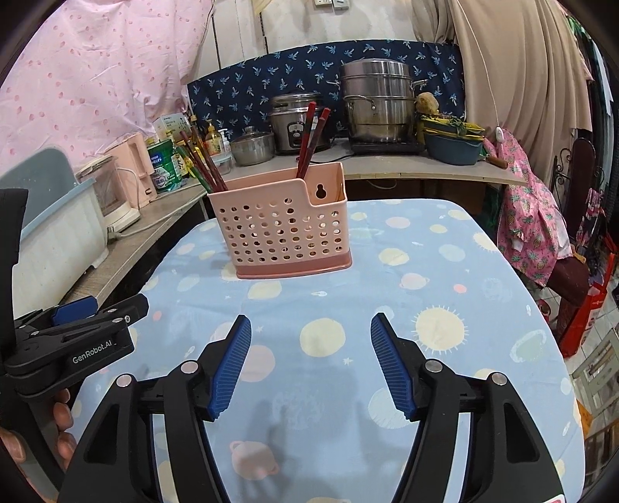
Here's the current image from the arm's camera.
Planning a pinch grasp on the pink perforated utensil holder located at (284,226): how wide is it in cm? Answer: 17.7
The pink perforated utensil holder located at (284,226) is how far from the red chopstick located at (312,110) in cm? Answer: 15.2
